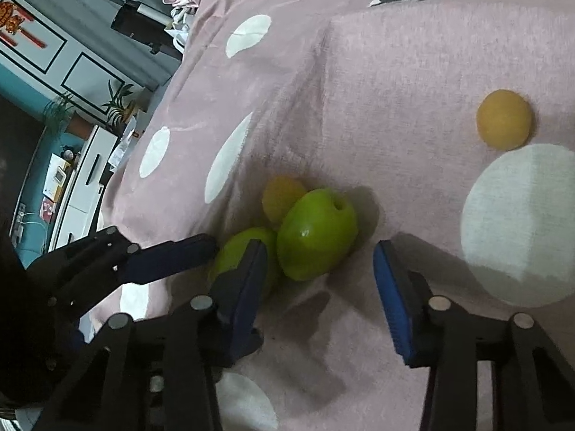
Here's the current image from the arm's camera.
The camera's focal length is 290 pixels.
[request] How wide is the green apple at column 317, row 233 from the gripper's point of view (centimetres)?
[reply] About 4.5 centimetres
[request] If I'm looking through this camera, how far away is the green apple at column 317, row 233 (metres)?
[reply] About 0.121 metres
